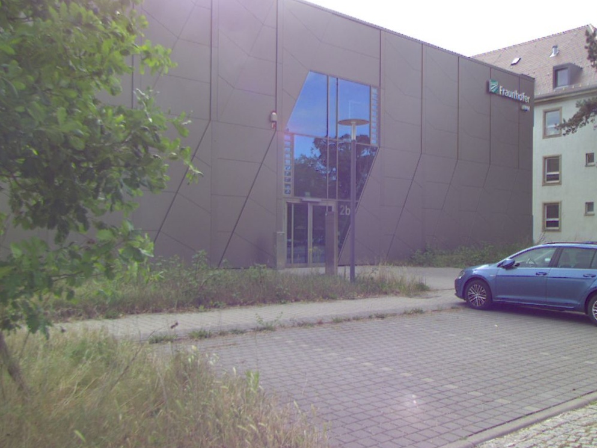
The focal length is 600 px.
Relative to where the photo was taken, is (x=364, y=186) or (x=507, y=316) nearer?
(x=507, y=316)

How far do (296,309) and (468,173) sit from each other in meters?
20.1

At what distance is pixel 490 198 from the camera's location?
30383 mm

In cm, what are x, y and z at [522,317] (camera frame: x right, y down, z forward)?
(432, 173, 1133)

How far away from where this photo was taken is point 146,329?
9078 millimetres

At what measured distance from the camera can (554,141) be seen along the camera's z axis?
1756 inches

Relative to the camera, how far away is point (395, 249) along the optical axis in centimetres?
2595

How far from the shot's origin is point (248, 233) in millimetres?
21192

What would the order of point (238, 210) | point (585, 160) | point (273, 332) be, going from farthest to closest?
point (585, 160) → point (238, 210) → point (273, 332)

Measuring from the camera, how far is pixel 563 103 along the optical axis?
44.0 meters

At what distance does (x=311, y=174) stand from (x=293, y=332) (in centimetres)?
3995

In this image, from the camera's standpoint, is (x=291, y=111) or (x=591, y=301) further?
(x=291, y=111)

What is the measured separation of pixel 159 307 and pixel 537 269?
731 cm

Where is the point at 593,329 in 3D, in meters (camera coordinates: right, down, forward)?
(5.08, 1.75, 10.08)

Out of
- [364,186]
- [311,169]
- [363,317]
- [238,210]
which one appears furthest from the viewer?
[311,169]

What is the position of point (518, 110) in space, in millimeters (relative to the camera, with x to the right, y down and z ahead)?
(11952, -5881, 32087)

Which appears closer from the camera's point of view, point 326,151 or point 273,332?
point 273,332

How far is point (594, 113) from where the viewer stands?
139 feet

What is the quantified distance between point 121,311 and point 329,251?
32.0 ft

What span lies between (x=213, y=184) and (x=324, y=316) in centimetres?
1066

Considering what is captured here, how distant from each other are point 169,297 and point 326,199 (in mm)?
12939

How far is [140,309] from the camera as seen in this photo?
10.8 m

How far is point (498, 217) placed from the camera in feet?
101
